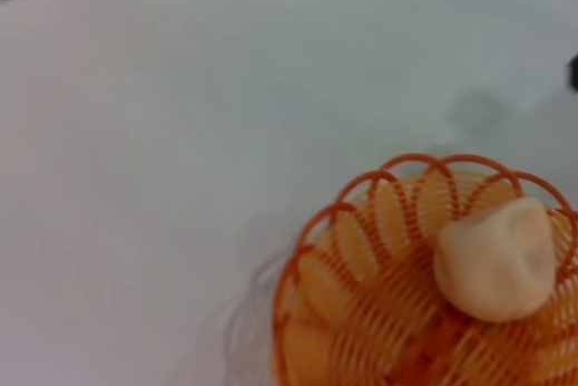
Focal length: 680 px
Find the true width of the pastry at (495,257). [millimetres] 54 millimetres
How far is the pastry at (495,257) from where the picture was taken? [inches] 11.4 inches
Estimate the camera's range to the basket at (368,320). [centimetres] 29.2 centimetres
